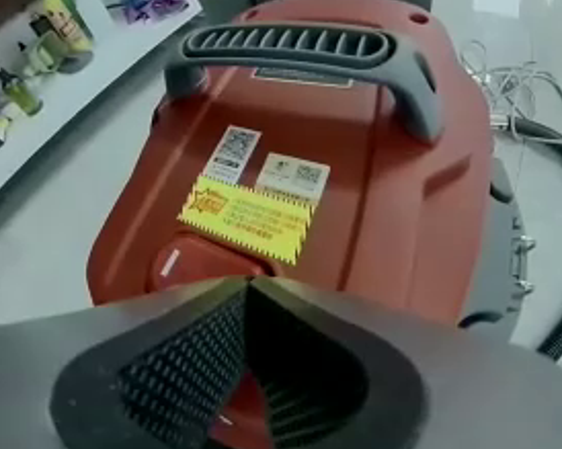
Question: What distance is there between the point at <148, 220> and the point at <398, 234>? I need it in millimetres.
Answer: 110

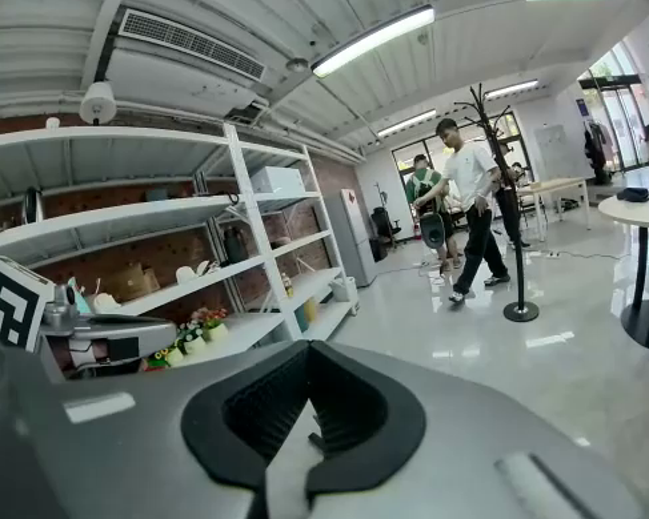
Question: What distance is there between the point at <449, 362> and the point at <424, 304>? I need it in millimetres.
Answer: 888

